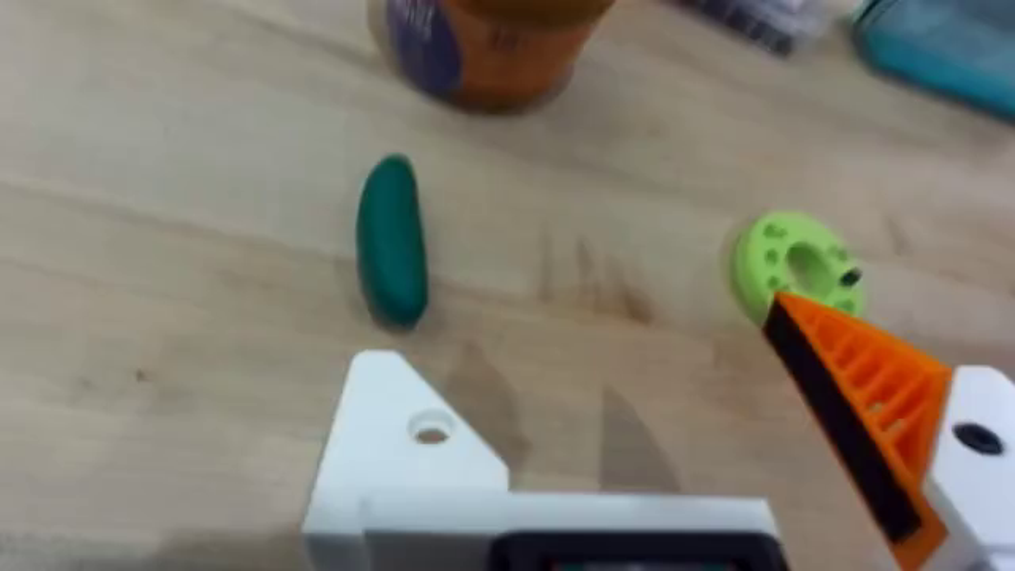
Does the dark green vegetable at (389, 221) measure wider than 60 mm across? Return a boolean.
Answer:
false
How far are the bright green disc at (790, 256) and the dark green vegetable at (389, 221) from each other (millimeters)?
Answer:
273 mm
